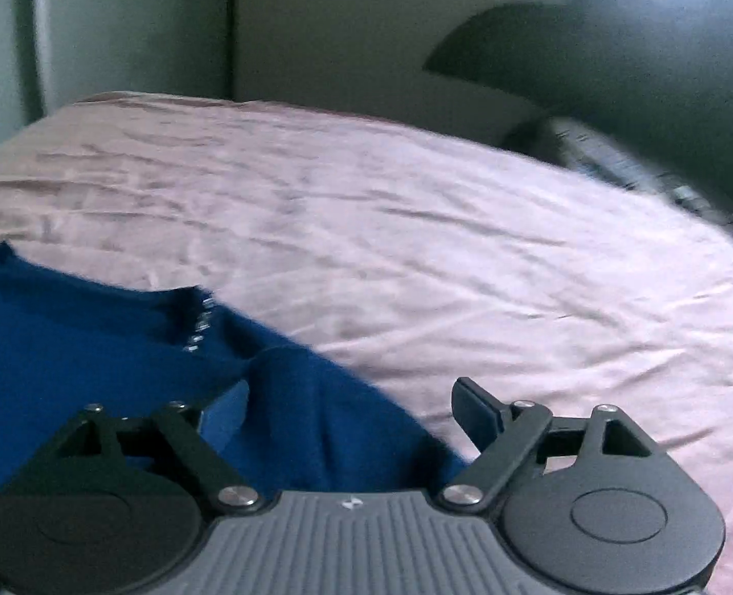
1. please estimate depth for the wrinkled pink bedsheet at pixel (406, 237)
27.1cm
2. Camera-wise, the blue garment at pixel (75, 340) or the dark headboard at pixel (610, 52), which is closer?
the blue garment
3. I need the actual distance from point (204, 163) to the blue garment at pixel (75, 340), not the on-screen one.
22.2cm
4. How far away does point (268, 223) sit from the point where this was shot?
25.8cm
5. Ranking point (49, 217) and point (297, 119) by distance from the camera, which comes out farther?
point (297, 119)
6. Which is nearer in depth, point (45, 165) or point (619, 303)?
point (619, 303)
